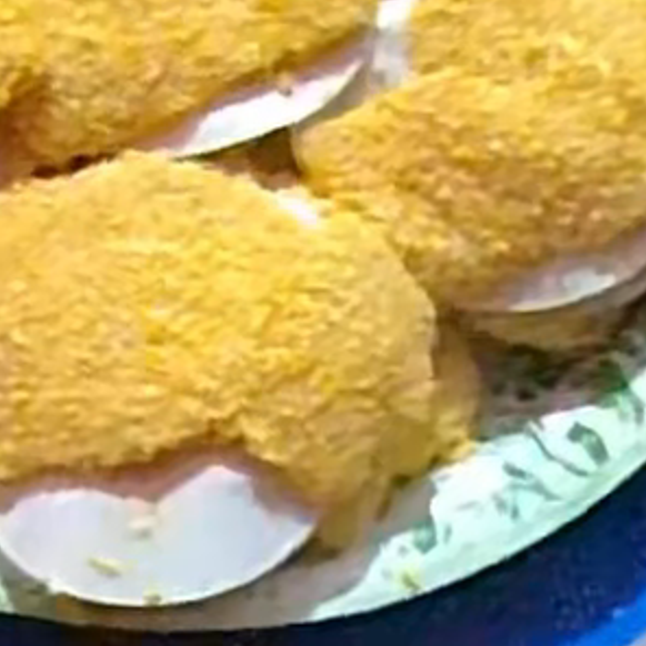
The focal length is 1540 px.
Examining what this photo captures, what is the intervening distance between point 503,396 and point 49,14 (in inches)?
7.02

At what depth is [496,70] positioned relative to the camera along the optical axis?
436 mm

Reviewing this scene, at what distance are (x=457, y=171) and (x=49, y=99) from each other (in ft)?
0.380

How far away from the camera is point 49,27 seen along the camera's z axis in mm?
423

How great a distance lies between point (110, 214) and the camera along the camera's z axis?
412 mm

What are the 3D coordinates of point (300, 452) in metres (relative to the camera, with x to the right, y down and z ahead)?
(-0.006, 0.033, 0.396)

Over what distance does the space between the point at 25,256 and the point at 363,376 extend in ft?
0.312

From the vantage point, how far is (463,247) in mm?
428

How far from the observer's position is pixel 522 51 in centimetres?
43.8

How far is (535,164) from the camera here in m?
0.425

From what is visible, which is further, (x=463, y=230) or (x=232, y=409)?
(x=463, y=230)

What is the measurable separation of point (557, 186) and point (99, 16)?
136mm

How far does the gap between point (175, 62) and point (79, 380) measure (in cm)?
9.3

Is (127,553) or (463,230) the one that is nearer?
(127,553)

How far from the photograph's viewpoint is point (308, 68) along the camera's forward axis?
43.0cm

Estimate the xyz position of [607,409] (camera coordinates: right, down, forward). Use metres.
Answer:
(0.081, 0.024, 0.451)

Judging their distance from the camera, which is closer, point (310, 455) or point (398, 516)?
point (310, 455)

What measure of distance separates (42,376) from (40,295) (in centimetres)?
2.2

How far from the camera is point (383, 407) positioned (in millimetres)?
406

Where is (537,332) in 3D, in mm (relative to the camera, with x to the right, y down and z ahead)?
(64, 3, 464)

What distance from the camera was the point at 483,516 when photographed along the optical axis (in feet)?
1.416
